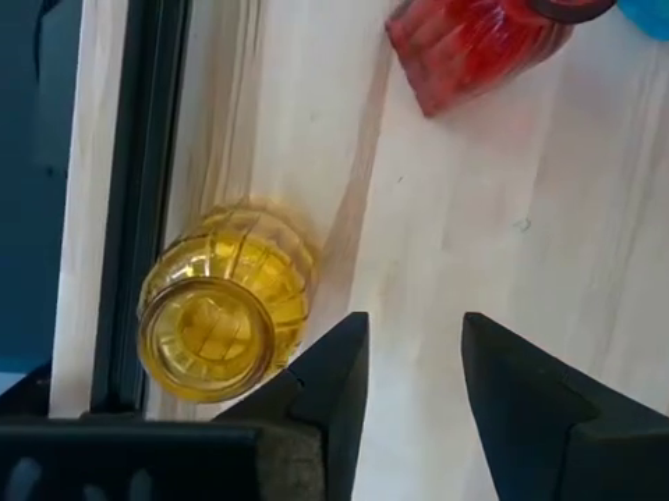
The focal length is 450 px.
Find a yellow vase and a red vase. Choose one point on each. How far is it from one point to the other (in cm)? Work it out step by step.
Yellow vase: at (230, 280), depth ≈ 12.5 cm
Red vase: at (466, 42), depth ≈ 16.0 cm
Difference in the image plane ≈ 11.0 cm
Depth difference = 16.0 − 12.5 = 3.5 cm
Total distance = √(difference in the image plane² + depth difference²) = √(11.0² + 3.5²) = 11.5 cm
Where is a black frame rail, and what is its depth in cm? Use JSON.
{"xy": [116, 336], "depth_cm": 21.6}
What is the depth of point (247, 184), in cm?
22.1
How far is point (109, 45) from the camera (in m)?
0.195
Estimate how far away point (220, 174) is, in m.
0.219
